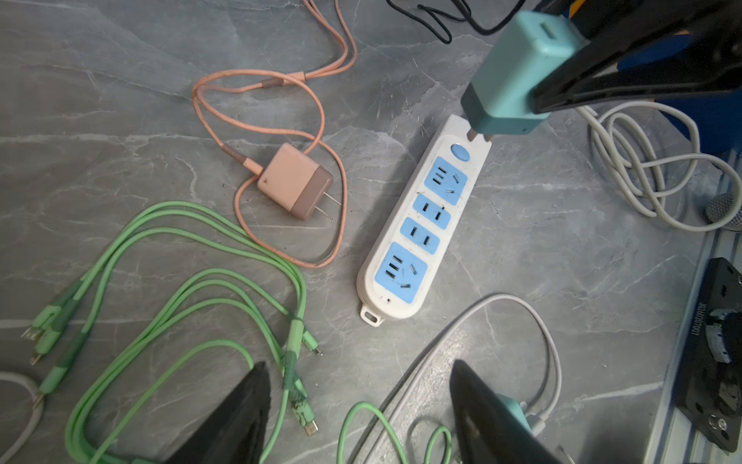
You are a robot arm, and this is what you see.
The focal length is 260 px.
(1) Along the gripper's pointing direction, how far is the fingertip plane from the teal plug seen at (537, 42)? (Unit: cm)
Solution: around 6.2 cm
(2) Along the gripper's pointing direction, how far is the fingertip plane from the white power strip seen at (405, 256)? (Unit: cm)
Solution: around 11.1 cm
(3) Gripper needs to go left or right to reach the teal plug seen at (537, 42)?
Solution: right
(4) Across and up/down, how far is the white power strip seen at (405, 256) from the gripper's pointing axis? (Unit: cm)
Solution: right by 3.4 cm, down by 2.5 cm
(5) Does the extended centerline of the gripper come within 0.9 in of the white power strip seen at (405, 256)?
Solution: no
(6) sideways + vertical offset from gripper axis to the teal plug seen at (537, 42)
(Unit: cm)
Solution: right by 7.0 cm, up by 10.3 cm
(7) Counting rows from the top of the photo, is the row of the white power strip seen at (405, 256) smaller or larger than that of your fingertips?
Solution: smaller
